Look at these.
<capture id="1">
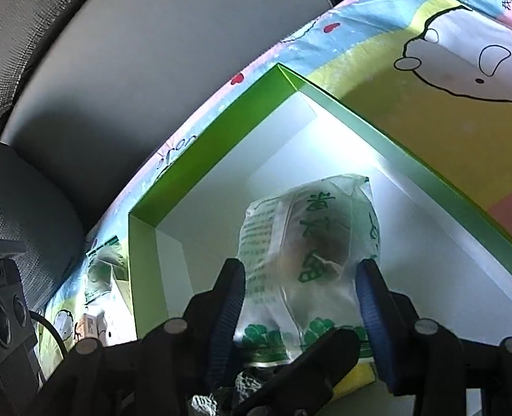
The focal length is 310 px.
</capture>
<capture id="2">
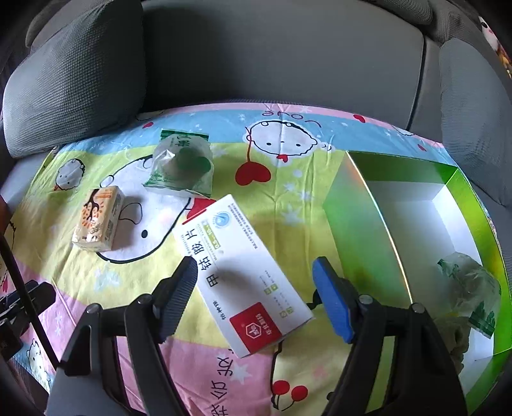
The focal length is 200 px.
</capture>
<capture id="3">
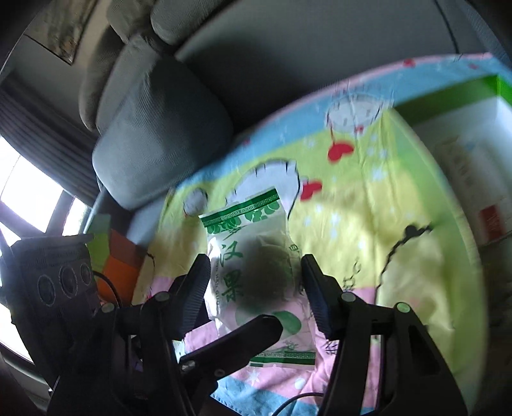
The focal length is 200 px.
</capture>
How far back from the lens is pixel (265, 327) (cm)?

Its depth is about 8.3 centimetres.

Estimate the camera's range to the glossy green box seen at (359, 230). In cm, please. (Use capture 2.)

Maybe 12.7 centimetres.

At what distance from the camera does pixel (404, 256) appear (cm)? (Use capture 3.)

13.5 centimetres.

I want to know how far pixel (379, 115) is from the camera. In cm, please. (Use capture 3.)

Pixel (379, 115) sits about 22.9 centimetres away.

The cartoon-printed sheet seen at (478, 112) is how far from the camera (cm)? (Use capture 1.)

Its depth is about 18.6 centimetres.

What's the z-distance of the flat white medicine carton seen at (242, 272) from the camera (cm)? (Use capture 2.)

I'd say 12.1 centimetres.

